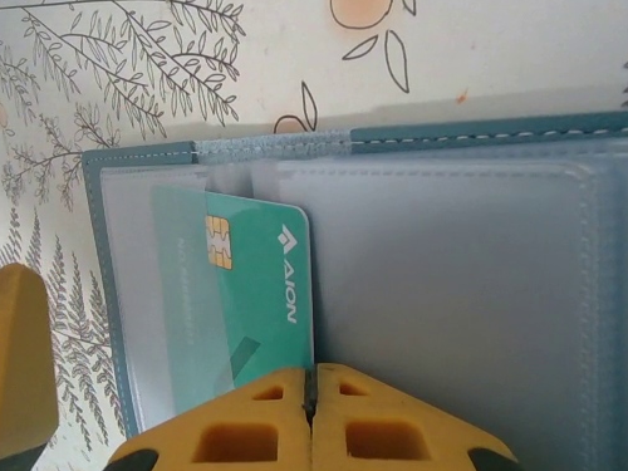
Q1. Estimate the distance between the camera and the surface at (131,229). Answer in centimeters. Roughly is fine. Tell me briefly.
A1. The surface at (131,229) sits about 13 centimeters away.

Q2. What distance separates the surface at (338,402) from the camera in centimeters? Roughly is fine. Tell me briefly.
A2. That's 8 centimeters.

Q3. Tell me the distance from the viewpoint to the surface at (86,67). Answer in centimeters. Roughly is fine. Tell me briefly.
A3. The camera is 14 centimeters from the surface at (86,67).

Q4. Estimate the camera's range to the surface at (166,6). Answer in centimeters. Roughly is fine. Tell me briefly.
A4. Roughly 11 centimeters.

